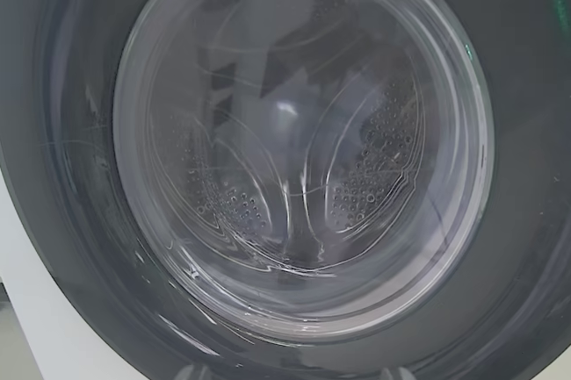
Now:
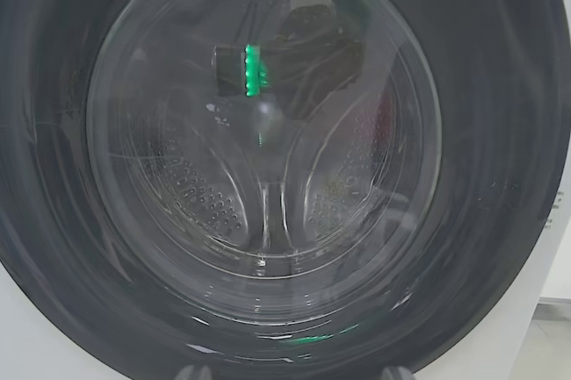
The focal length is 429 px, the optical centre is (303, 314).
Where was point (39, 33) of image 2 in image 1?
[69, 58]
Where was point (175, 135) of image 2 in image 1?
[198, 142]
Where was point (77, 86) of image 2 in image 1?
[106, 103]
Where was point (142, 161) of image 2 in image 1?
[169, 168]
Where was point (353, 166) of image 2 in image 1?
[370, 156]
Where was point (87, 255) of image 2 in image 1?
[124, 261]
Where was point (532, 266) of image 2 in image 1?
hidden
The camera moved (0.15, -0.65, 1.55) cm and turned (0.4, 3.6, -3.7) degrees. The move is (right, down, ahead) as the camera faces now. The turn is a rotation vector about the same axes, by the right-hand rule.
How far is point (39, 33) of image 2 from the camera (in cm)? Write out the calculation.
Same point in image 1: (69, 58)
Lens distortion: too large to triangulate
Depth: about 28.0 cm
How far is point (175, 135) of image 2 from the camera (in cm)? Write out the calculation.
Same point in image 1: (198, 142)
Lens distortion: small
With the camera's turn undone = (198, 142) rotated by (-0.4, -3.6, 3.7) degrees = (181, 135)
Parallax in x = 181 - 175 = 6 px, too small to triangulate
Depth: about 37.0 cm
